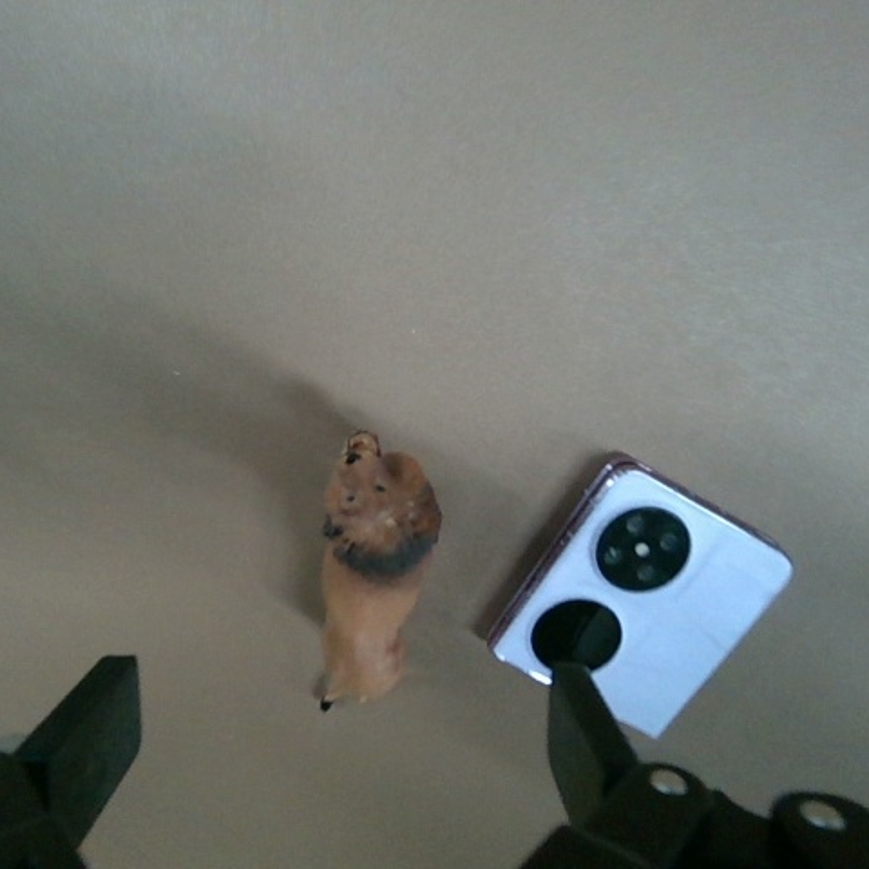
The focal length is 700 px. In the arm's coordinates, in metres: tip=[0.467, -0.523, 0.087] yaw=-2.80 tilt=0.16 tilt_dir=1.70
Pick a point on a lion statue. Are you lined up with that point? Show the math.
Lion statue: pixel (375, 582)
Spot straight below the gripper: (357, 626)
Offset right in the image ~ 0.005 m
Offset up in the image ~ 0.018 m
Image right, in the arm's axes = (cos(yaw), sin(yaw)) = (cos(-2.80), sin(-2.80)) = (-0.942, -0.335)
Image up, in the arm's axes = (-sin(yaw), cos(yaw)) = (0.335, -0.942)
Move = offset right * image right + offset up * image up = 0.005 * (-0.942, -0.335) + 0.018 * (0.335, -0.942) = (0.001, -0.019) m
Goal = tip + move = (0.467, -0.523) + (0.001, -0.019) = (0.468, -0.542) m
Length of the move = sqrt(0.001**2 + (-0.019)**2) = 0.019 m
Lined up (within 0.02 m)? 0.019 < 0.02, so yes
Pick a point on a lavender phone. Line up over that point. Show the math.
Lavender phone: pixel (647, 589)
Spot straight below the gripper: (357, 626)
Offset right in the image ~ 0.094 m
Offset up in the image ~ -0.006 m (measured parallel to the ground, though from here the point appears above the landing spot)
Image right, in the arm's axes = (cos(yaw), sin(yaw)) = (cos(-2.80), sin(-2.80)) = (-0.942, -0.335)
Image up, in the arm's axes = (-sin(yaw), cos(yaw)) = (0.335, -0.942)
Move = offset right * image right + offset up * image up = 0.094 * (-0.942, -0.335) + (-0.006) * (0.335, -0.942) = (-0.091, -0.026) m
Goal = tip + move = (0.467, -0.523) + (-0.091, -0.026) = (0.376, -0.549) m
Length of the move = sqrt((-0.091)**2 + (-0.026)**2) = 0.095 m
Lined up already (within 0.02 m)? 0.095 >= 0.02, so no
